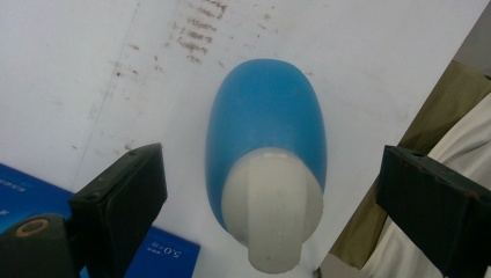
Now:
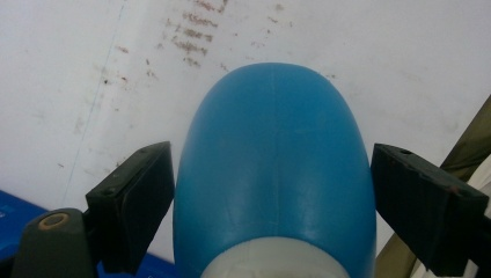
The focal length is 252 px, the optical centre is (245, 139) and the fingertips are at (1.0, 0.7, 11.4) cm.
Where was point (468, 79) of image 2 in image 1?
[415, 79]
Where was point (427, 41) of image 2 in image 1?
[384, 47]
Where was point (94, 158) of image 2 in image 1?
[105, 140]
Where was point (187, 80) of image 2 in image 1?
[189, 74]
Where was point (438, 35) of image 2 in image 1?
[392, 43]
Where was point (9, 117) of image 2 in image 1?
[29, 104]
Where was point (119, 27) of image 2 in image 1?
[132, 27]
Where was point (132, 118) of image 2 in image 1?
[141, 106]
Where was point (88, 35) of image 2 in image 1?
[104, 33]
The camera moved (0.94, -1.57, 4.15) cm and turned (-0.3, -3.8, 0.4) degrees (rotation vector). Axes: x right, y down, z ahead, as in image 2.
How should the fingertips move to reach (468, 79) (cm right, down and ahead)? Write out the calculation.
Match in image 1: (415, 79)
Lens distortion: small
With the camera's turn undone = (415, 79) rotated by (0.3, 3.8, -0.4) degrees = (440, 73)
Parallax in x = 440 - 468 = -28 px
Pixels from centre = 440 - 245 = 195 px
Depth = (focal length * move right - pixels from centre * move ahead) / parallax = (252 * 0.94 - 195 * 4.15) / (-28) = (236.88 - 809.25) / (-28) = -572.37 / (-28) = 20.4 cm
Right of the camera ≈ 18.2 cm
Down from the camera ≈ -4.9 cm
From the fingertips = (right, down, depth) - fingertips = (18.2, -4.9, 20.4) - (1.0, 0.7, 11.4) = (17.2, -5.6, 9.0) cm
Would closing now pinch that exact spot? no
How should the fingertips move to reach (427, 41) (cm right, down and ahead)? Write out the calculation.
Match in image 1: (384, 47)
Lens distortion: small
With the camera's turn undone = (384, 47) rotated by (0.3, 3.8, -0.4) degrees = (406, 41)
Parallax in x = 406 - 427 = -21 px
Pixels from centre = 406 - 245 = 161 px
Depth = (focal length * move right - pixels from centre * move ahead) / parallax = (252 * 0.94 - 161 * 4.15) / (-21) = (236.88 - 668.15) / (-21) = -431.27 / (-21) = 20.5 cm
Right of the camera ≈ 15.0 cm
Down from the camera ≈ -8.1 cm
From the fingertips = (right, down, depth) - fingertips = (15.0, -8.1, 20.5) - (1.0, 0.7, 11.4) = (14.0, -8.8, 9.1) cm
Would closing now pinch that exact spot? no
